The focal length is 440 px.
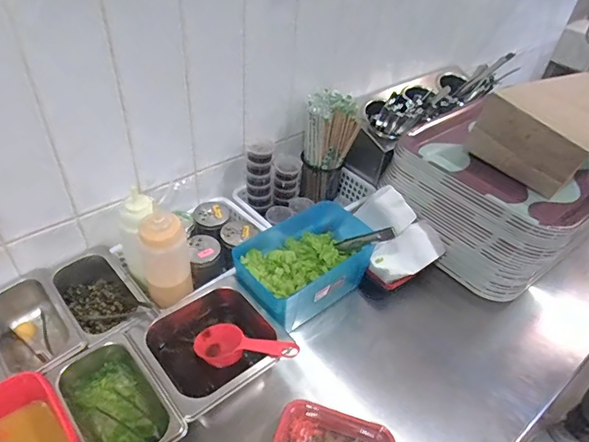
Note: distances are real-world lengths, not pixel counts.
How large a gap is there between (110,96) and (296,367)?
0.464 meters

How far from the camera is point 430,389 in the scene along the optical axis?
63.6cm

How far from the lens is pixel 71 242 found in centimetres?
67.8

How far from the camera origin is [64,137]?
1.911 ft

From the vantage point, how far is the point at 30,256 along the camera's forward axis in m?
0.646

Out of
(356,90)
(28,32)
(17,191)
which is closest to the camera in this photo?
(28,32)

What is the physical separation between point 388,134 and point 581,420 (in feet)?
3.609

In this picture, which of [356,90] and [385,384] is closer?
[385,384]

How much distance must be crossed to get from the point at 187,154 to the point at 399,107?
389mm

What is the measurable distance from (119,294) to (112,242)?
0.086m

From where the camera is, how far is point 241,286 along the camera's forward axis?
0.662 metres

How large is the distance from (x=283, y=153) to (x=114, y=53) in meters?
0.344

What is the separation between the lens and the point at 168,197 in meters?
0.787

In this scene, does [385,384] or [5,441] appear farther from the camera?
[385,384]

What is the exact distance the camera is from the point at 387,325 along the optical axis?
71.7cm

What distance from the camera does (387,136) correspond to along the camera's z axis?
86.5 cm

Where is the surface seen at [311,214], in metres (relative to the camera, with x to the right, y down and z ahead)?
(0.029, -0.010, 0.759)

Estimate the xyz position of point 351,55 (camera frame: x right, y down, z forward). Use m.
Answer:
(0.110, -0.316, 0.870)

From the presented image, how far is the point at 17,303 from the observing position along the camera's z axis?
66.9 cm

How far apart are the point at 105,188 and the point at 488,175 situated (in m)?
0.611

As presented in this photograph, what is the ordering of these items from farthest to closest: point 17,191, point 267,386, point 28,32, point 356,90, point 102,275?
point 356,90 > point 102,275 > point 267,386 > point 17,191 > point 28,32

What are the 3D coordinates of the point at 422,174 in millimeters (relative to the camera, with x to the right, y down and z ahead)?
(212, -75, 744)

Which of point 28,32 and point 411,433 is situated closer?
point 28,32
